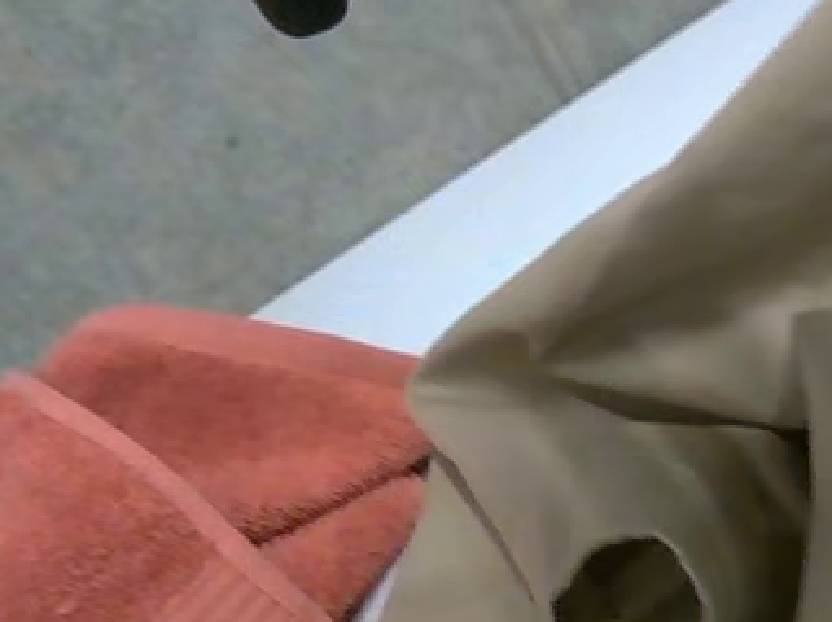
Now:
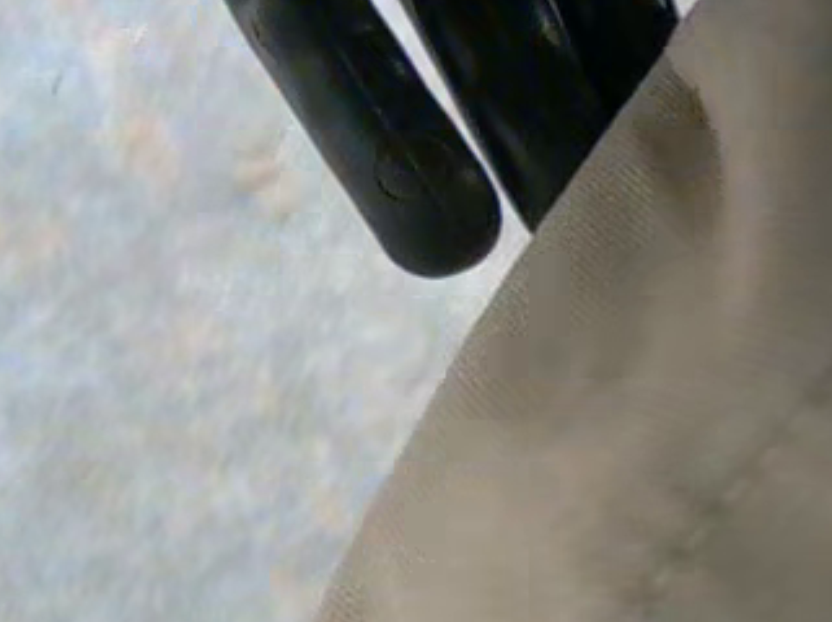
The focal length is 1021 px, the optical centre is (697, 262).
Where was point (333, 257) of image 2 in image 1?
out of view
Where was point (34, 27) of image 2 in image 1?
out of view
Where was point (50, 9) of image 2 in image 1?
out of view
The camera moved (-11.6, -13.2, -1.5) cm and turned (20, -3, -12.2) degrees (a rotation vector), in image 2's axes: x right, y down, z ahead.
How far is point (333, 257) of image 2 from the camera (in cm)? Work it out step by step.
Match in image 1: out of view, so can't triangulate
Depth ~ 63.0 cm
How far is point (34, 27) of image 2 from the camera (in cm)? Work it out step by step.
Match in image 1: out of view, so can't triangulate
Depth ~ 56.5 cm
